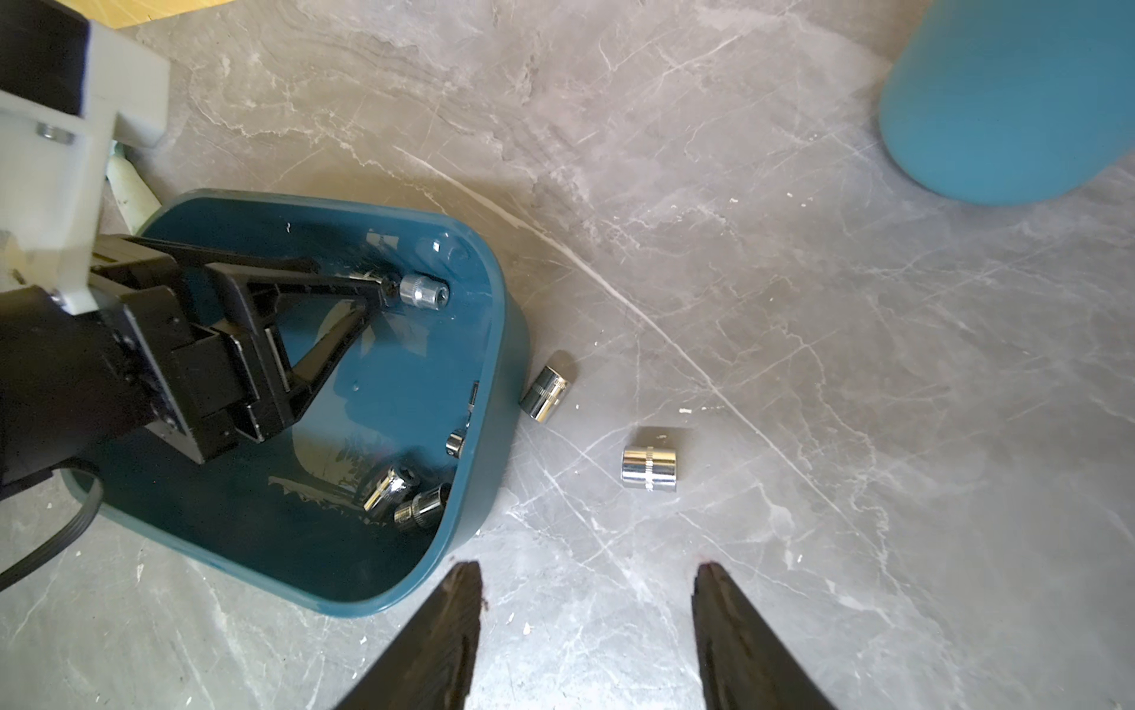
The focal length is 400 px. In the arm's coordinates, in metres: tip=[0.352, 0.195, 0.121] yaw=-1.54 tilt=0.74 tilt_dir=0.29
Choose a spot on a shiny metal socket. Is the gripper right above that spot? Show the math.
Shiny metal socket: at (648, 464)
Going straight down, the gripper lands at: (629, 522)
Error right in the picture ~ 0.011 m
Error up in the picture ~ 0.027 m
Picture right, in the arm's axes = (cos(yaw), sin(yaw)) = (cos(-1.54), sin(-1.54)) = (0.031, -1.000)
Picture up, in the arm's axes = (-sin(yaw), cos(yaw)) = (1.000, 0.031)
Move = error right * picture right + error up * picture up = 0.011 * (0.031, -1.000) + 0.027 * (1.000, 0.031) = (0.027, -0.010) m
New position = tip + move = (0.352, 0.195) + (0.027, -0.010) = (0.379, 0.185) m
Distance to move = sqrt(0.027**2 + (-0.010)**2) = 0.029 m
Lined up (within 0.02 m)? 0.029 >= 0.02, so no
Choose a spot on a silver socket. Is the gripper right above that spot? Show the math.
Silver socket: at (423, 291)
Going straight down, the gripper lands at: (629, 522)
Error right in the picture ~ -0.116 m
Error up in the picture ~ 0.120 m
Picture right, in the arm's axes = (cos(yaw), sin(yaw)) = (cos(-1.54), sin(-1.54)) = (0.031, -1.000)
Picture up, in the arm's axes = (-sin(yaw), cos(yaw)) = (1.000, 0.031)
Move = error right * picture right + error up * picture up = -0.116 * (0.031, -1.000) + 0.120 * (1.000, 0.031) = (0.116, 0.120) m
New position = tip + move = (0.352, 0.195) + (0.116, 0.120) = (0.468, 0.315) m
Distance to move = sqrt(0.116**2 + 0.120**2) = 0.167 m
Lined up (within 0.02 m)? 0.167 >= 0.02, so no
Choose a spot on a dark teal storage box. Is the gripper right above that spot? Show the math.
Dark teal storage box: at (360, 425)
Going straight down, the gripper lands at: (629, 522)
Error right in the picture ~ -0.165 m
Error up in the picture ~ 0.048 m
Picture right, in the arm's axes = (cos(yaw), sin(yaw)) = (cos(-1.54), sin(-1.54)) = (0.031, -1.000)
Picture up, in the arm's axes = (-sin(yaw), cos(yaw)) = (1.000, 0.031)
Move = error right * picture right + error up * picture up = -0.165 * (0.031, -1.000) + 0.048 * (1.000, 0.031) = (0.043, 0.166) m
New position = tip + move = (0.352, 0.195) + (0.043, 0.166) = (0.395, 0.361) m
Distance to move = sqrt(0.043**2 + 0.166**2) = 0.171 m
Lined up (within 0.02 m)? 0.171 >= 0.02, so no
